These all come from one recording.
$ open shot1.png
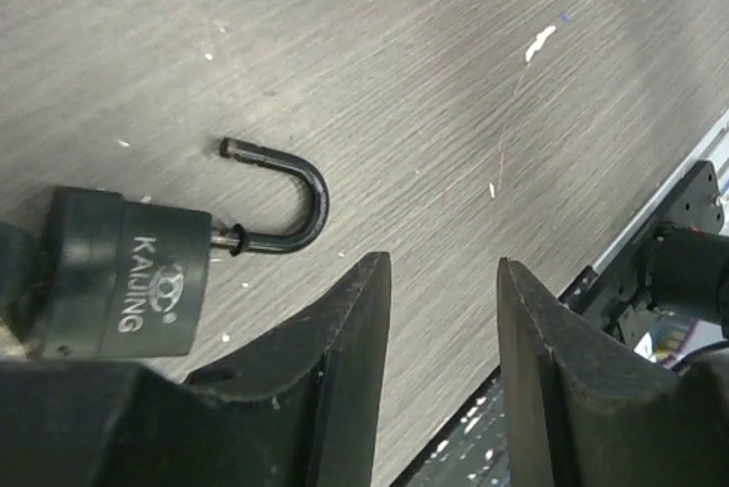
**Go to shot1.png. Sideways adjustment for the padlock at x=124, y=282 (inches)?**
left by 4.0

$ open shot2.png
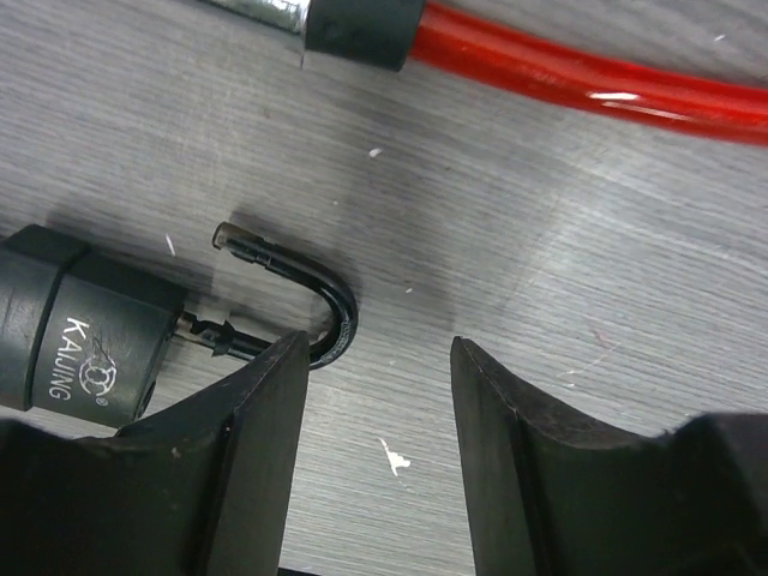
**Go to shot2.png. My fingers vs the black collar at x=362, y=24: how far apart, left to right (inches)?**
left by 0.1

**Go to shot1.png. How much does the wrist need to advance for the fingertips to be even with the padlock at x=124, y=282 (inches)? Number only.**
0.6

